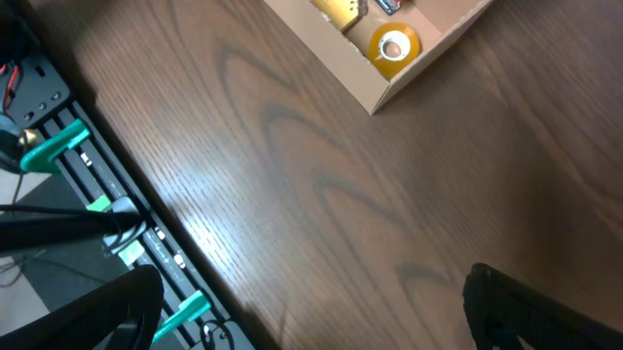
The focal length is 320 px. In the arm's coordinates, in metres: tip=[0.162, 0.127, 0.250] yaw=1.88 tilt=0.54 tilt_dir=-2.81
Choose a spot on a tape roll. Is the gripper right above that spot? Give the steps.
Tape roll: pixel (394, 42)
Spot straight below the gripper: (312, 229)
Error right in the picture ≈ 0.092 m
Error up in the picture ≈ 0.212 m
Picture right, in the arm's axes = (cos(yaw), sin(yaw)) = (cos(1.88), sin(1.88)) = (-0.304, 0.953)
Picture up, in the arm's axes = (-sin(yaw), cos(yaw)) = (-0.953, -0.304)
Move = error right × picture right + error up × picture up = 0.092 × (-0.304, 0.953) + 0.212 × (-0.953, -0.304) = (-0.230, 0.023) m
Target = tip + move = (0.162, 0.127) + (-0.230, 0.023) = (-0.068, 0.150) m
Length of the move = √((-0.230)² + 0.023²) = 0.231 m
Lined up (within 0.02 m)? 0.231 ≥ 0.02, so no
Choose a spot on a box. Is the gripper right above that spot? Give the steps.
Box: pixel (440, 18)
Spot straight below the gripper: (312, 229)
Error right in the picture ≈ 0.149 m
Error up in the picture ≈ 0.246 m
Picture right, in the arm's axes = (cos(yaw), sin(yaw)) = (cos(1.88), sin(1.88)) = (-0.304, 0.953)
Picture up, in the arm's axes = (-sin(yaw), cos(yaw)) = (-0.953, -0.304)
Move = error right × picture right + error up × picture up = 0.149 × (-0.304, 0.953) + 0.246 × (-0.953, -0.304) = (-0.280, 0.067) m
Target = tip + move = (0.162, 0.127) + (-0.280, 0.067) = (-0.118, 0.194) m
Length of the move = √((-0.280)² + 0.067²) = 0.288 m
Lined up (within 0.02 m)? 0.288 ≥ 0.02, so no
